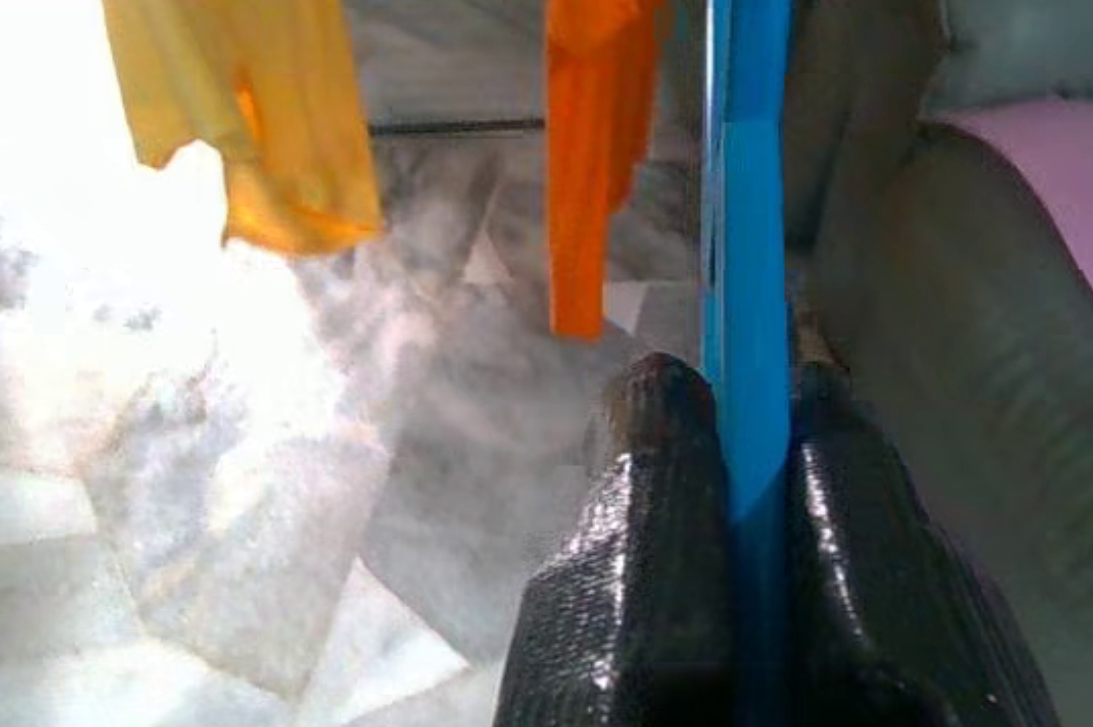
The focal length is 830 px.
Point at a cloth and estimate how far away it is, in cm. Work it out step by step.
Location: (225, 19)
Edges: (118, 81), (345, 39)
Size in pixels = √((345 - 118)² + (81 - 39)²) = 231 px
Real size ≈ 19.7 cm
Distance = focal length · real size / size in pixels = 830 · 19.7 / 231 = 70.8 cm
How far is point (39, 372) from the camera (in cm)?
93.8
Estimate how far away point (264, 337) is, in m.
1.014
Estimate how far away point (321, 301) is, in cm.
106.8
